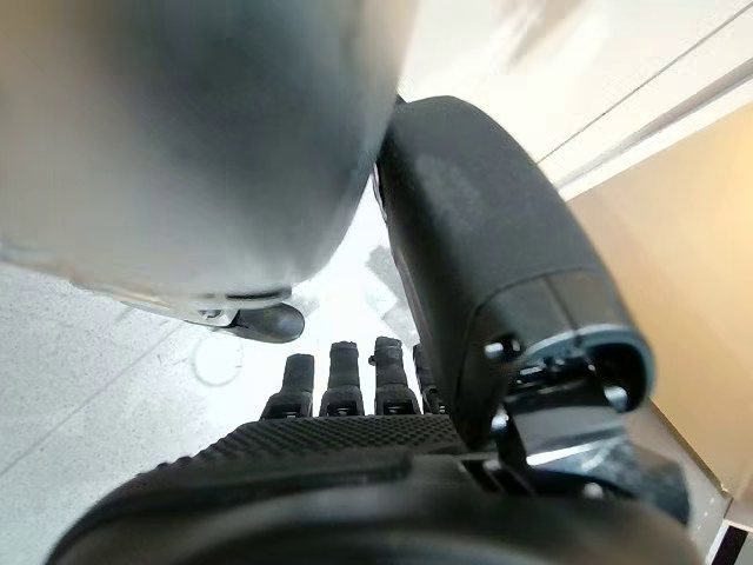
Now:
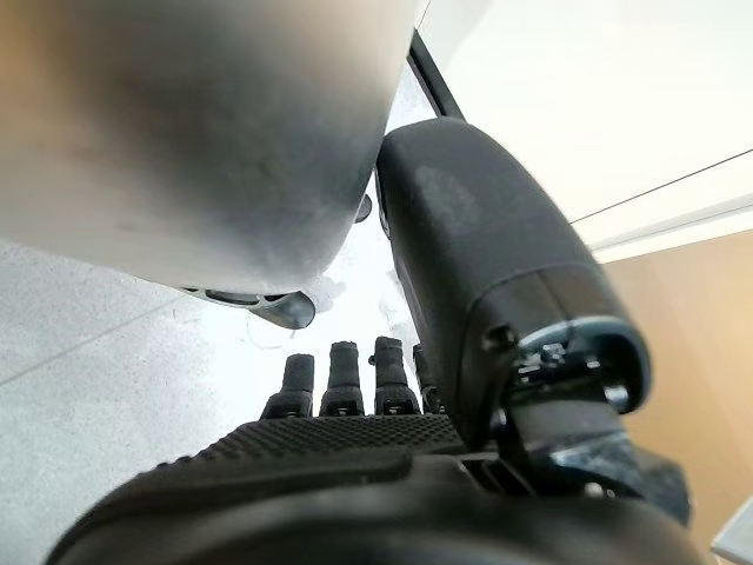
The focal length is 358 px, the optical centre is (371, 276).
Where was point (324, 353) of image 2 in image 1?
[322, 354]
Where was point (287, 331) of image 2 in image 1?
[280, 346]
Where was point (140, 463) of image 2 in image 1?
hidden
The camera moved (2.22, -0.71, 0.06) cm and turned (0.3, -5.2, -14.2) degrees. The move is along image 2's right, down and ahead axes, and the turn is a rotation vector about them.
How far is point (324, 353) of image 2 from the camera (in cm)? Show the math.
Match in image 1: (322, 354)
Lens distortion: small
Corrected for the turn = (322, 354) rotated by (-0.3, 5.2, 14.2) degrees = (337, 345)
Parallax in x = 337 - 324 = 13 px
Pixels from centre = 337 - 371 = -34 px
Depth = (focal length * move right - pixels from centre * move ahead) / parallax = (358 * 2.22 - (-34) * 0.06) / 13 = (794.76 - (-2.04)) / 13 = 796.8 / 13 = 61.3 cm
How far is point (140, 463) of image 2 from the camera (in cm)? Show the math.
Match in image 1: hidden, so can't triangulate
Estimated depth ~ 55.6 cm
